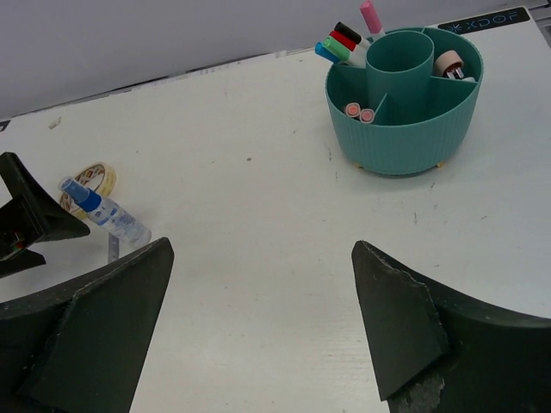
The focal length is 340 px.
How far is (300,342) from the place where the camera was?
323 mm

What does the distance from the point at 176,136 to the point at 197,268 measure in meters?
0.24

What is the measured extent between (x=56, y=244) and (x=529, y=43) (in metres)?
0.71

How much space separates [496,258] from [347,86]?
235 millimetres

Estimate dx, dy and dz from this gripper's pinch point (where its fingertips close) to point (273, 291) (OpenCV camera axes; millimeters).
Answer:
(4, 68, 208)

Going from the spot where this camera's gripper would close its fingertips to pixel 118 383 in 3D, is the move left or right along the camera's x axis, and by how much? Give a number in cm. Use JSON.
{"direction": "left", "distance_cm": 4.1}

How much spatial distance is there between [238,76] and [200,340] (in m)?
0.43

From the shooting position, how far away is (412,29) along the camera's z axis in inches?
14.34

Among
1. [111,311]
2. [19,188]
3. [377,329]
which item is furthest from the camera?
[19,188]

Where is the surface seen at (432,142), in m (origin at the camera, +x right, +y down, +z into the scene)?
(0.150, -0.066, 0.322)

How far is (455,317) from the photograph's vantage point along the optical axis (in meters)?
0.07

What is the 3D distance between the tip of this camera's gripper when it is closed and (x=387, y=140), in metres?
0.22

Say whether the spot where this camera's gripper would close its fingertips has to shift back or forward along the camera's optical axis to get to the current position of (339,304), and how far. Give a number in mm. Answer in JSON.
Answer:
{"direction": "forward", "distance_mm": 181}

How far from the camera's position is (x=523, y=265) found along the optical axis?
0.30 meters

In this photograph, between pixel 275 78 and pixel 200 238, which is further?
pixel 275 78

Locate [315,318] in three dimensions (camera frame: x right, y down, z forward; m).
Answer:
(0.039, 0.105, 0.330)

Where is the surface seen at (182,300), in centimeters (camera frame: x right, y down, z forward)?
(-10.6, 10.2, 38.3)

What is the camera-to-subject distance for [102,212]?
376 millimetres

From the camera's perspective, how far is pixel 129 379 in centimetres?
10.9

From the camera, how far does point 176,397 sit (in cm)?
32.9

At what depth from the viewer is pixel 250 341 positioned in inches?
13.27

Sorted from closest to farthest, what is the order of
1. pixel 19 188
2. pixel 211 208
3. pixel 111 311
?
pixel 111 311
pixel 19 188
pixel 211 208

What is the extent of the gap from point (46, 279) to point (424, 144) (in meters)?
0.51

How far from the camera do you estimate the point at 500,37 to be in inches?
17.77

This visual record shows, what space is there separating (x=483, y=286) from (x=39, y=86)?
87.5cm

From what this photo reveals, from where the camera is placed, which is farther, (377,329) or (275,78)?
(275,78)
